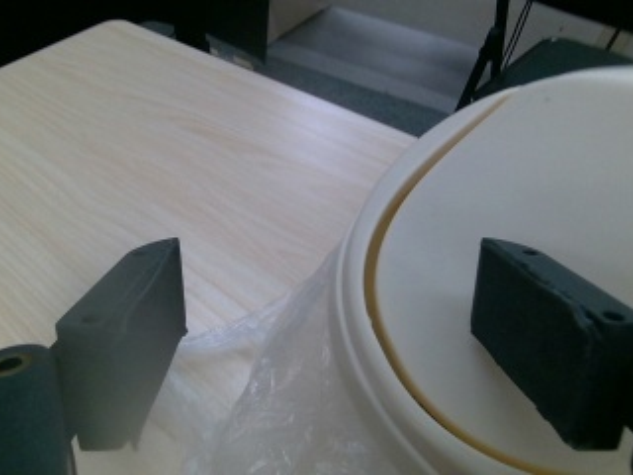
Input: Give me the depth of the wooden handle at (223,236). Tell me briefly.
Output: I can't find the wooden handle in this picture.
Input: Locate the table with one point.
Output: (22,198)
Input: Okay, how far behind the spot at pixel (70,384) does the spot at pixel (28,36) sit? Use a full sentence.
Output: From the camera, the spot at pixel (28,36) is more distant than the spot at pixel (70,384) by 77.4 centimeters.
